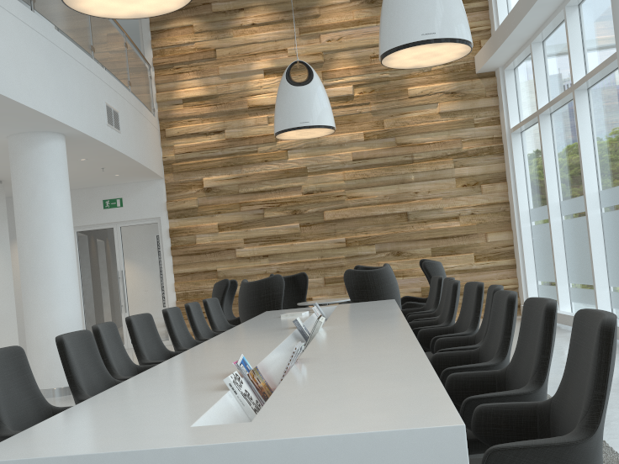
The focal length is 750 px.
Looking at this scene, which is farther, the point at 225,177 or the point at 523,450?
the point at 225,177

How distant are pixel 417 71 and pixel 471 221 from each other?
112 inches

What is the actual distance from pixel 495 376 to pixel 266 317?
4245 mm

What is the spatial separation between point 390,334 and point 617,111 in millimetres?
5447

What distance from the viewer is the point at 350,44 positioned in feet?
44.2

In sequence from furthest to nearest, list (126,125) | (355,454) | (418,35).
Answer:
(126,125), (418,35), (355,454)

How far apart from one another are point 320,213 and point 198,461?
449 inches

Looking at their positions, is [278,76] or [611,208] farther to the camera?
[278,76]

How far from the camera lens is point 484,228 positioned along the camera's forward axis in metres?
13.1

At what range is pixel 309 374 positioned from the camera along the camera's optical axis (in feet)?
10.9

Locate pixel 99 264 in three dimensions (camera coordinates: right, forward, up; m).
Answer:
(-3.98, 14.08, -0.62)

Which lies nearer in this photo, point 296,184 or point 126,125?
point 126,125

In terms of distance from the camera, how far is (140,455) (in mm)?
2144

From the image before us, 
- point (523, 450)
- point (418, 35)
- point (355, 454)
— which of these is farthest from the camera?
point (418, 35)

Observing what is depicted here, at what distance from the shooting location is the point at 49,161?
8733 mm

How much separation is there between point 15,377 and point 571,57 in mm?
8291

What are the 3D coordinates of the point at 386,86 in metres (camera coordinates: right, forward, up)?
(1.37, 13.40, 2.60)

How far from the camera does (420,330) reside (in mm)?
6006

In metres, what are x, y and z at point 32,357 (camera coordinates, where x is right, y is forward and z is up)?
(-3.23, 8.62, -1.47)

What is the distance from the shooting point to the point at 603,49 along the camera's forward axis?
900cm

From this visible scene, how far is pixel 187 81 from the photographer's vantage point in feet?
45.4

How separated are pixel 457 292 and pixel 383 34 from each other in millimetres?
2530

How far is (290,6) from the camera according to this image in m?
13.7
